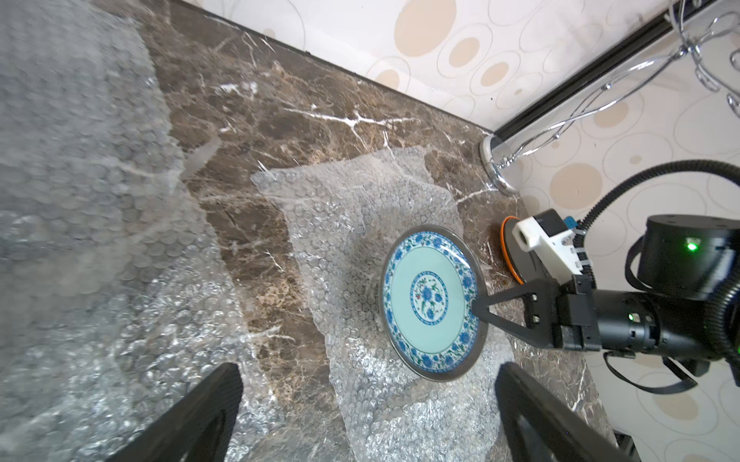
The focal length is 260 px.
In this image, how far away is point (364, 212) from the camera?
34.0cm

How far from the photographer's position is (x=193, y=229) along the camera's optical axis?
224 millimetres

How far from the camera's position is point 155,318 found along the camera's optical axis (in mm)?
190

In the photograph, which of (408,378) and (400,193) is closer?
(408,378)

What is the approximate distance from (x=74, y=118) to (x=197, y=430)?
0.860 feet

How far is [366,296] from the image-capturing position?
0.302 m

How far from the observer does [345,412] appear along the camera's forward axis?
0.797 ft

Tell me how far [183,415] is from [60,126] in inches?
10.03

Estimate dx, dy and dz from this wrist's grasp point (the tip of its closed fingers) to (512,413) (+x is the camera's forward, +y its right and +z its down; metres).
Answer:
(-0.009, 0.048, 0.006)

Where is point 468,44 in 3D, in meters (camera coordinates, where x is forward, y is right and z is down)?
(0.483, 0.190, -0.325)

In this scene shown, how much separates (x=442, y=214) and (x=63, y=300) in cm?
41.4

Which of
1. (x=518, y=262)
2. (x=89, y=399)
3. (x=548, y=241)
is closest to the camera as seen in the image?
(x=89, y=399)

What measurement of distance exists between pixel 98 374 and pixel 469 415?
36.6 cm

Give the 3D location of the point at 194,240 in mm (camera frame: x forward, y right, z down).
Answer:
(221, -147, 8)

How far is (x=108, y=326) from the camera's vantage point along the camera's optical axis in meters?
0.175

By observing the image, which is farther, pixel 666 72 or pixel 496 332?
pixel 666 72

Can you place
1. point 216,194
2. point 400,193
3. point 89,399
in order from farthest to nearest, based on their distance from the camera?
point 400,193 > point 216,194 > point 89,399

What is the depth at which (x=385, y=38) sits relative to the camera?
434 mm

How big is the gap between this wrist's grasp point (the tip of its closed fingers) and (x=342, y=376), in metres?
0.180

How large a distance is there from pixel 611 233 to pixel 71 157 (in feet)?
2.848

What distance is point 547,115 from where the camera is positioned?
2.215 feet

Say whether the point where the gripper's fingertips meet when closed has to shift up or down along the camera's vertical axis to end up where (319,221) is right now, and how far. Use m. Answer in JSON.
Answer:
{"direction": "up", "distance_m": 0.060}

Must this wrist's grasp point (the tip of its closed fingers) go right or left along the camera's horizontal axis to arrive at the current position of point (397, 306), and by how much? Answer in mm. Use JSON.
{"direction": "right", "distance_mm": 30}

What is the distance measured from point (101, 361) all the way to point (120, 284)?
47mm

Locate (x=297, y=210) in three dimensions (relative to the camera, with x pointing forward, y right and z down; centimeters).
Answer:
(28.4, -7.6, -2.1)

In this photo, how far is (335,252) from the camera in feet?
0.973
